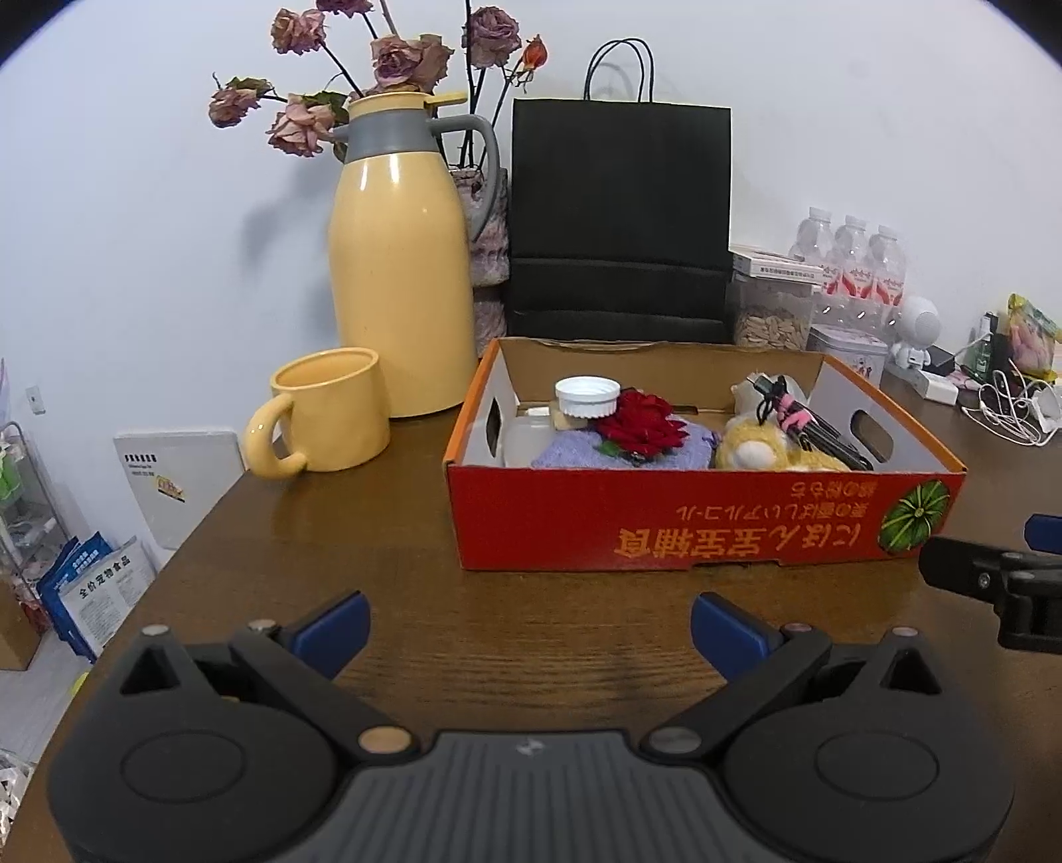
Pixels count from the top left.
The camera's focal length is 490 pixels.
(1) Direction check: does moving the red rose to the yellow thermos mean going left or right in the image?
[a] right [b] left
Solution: b
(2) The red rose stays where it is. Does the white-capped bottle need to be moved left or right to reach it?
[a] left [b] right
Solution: a
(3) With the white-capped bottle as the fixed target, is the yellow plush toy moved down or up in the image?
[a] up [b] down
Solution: a
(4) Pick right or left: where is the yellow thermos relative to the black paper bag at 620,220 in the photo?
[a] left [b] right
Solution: a
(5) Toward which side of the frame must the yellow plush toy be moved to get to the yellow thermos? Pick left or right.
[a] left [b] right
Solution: a
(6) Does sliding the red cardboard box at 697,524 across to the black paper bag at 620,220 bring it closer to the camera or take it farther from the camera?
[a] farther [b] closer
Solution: a
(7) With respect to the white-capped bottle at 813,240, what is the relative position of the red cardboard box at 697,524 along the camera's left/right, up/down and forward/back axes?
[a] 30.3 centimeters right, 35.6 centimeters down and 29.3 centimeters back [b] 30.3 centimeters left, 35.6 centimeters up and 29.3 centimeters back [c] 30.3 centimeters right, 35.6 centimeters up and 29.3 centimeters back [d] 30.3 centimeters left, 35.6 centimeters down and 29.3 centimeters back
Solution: d
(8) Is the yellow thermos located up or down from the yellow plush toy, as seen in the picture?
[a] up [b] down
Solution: a
